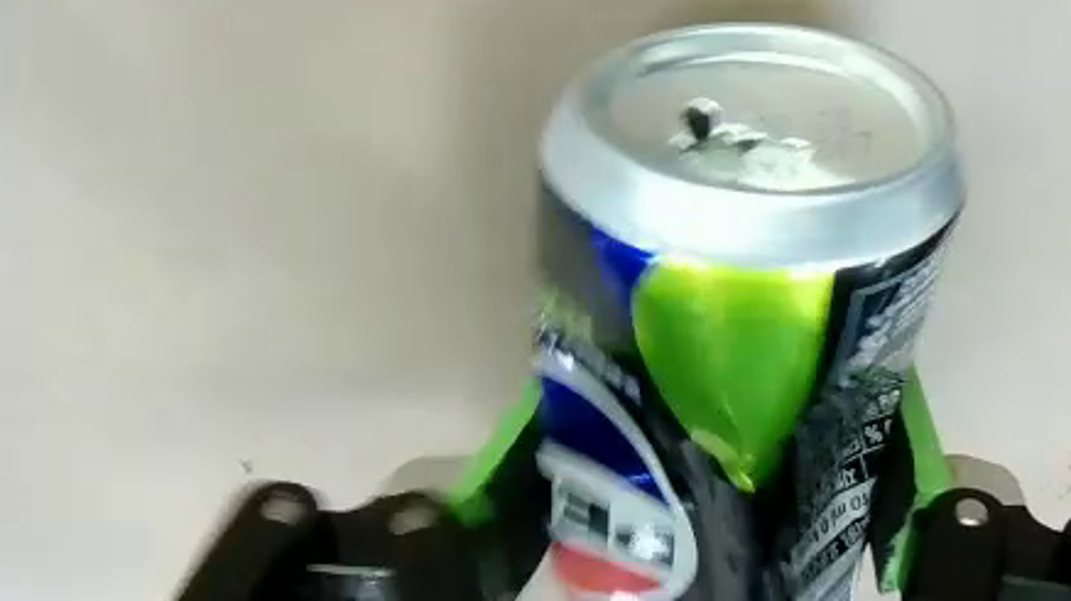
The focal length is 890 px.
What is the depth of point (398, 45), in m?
0.122
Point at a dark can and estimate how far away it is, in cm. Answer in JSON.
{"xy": [753, 195], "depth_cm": 9.4}
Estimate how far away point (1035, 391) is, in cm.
17.9
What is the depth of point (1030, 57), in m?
0.134
